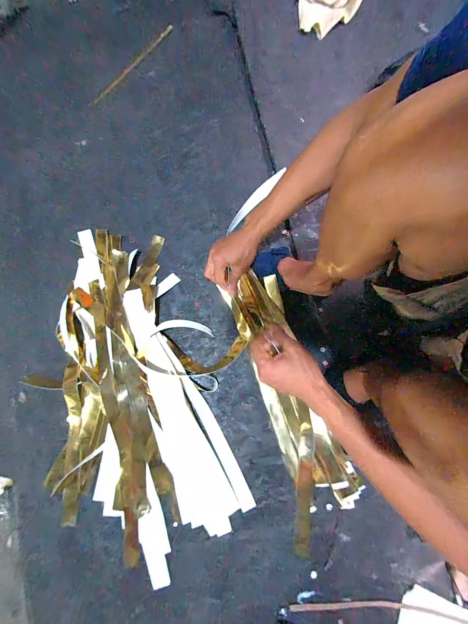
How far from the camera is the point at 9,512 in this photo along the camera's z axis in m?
0.482

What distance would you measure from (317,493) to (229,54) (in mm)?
998

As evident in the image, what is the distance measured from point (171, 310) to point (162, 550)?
0.468m

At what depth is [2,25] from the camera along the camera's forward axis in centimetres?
59.1

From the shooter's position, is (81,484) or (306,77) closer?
(81,484)

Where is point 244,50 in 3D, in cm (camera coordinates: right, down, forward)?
(2.5, -61.6, 58.4)

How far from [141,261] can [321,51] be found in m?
0.703

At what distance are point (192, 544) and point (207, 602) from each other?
9.9cm

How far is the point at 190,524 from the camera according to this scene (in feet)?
1.592

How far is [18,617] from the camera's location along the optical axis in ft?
1.451

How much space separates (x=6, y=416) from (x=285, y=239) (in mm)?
718

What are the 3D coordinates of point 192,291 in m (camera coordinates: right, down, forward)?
(-0.095, -0.047, 0.562)

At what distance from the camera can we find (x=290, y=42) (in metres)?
0.594

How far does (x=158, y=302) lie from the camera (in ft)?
1.785

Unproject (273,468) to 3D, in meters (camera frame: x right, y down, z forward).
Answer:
(0.082, 0.323, 0.510)

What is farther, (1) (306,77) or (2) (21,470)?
(1) (306,77)

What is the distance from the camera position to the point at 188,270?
1.879ft

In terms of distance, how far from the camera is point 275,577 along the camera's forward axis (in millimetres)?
481

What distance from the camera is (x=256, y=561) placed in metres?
0.486

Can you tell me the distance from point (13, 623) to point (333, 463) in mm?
643
